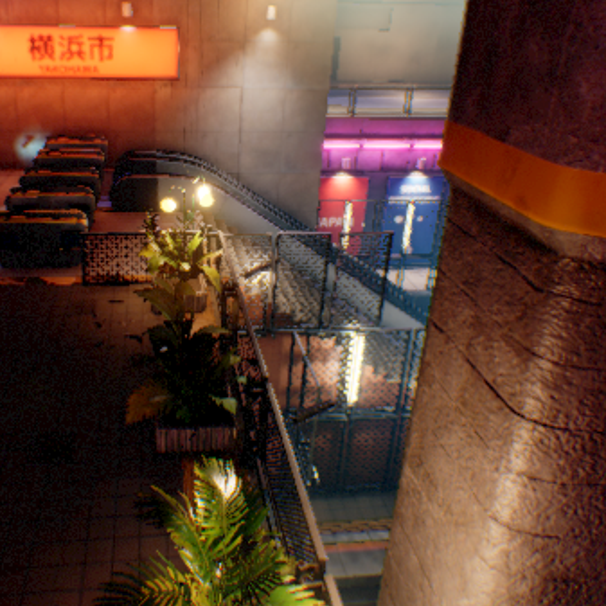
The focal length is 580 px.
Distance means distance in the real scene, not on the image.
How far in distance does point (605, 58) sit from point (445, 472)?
3.03 metres

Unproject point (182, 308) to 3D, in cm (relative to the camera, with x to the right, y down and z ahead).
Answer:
(-160, 5, 750)

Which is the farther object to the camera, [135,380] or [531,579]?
[135,380]

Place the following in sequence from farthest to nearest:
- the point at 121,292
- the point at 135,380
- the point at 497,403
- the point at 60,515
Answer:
the point at 121,292, the point at 135,380, the point at 60,515, the point at 497,403

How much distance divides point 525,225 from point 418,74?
46169 millimetres

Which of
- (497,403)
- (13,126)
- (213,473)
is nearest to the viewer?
(497,403)

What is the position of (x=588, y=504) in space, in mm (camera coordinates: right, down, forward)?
(1652, 1152, 4037)

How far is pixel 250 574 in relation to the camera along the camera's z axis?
472 centimetres

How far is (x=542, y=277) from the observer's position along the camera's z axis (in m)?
3.42

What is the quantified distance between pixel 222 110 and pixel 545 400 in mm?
17197

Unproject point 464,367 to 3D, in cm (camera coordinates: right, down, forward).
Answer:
(105, 40, 428)

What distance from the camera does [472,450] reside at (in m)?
4.29

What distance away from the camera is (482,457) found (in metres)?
4.17

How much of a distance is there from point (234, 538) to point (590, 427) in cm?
282

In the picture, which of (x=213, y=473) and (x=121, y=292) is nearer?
(x=213, y=473)

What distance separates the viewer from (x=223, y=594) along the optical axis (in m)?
4.94

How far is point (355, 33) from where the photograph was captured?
42.4 meters

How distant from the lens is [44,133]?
17590mm

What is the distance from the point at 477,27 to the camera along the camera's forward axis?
351 cm

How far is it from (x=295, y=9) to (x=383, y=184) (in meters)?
10.2

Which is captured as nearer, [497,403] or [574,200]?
[574,200]

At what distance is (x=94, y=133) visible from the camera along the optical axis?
18031mm

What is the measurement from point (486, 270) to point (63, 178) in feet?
43.6
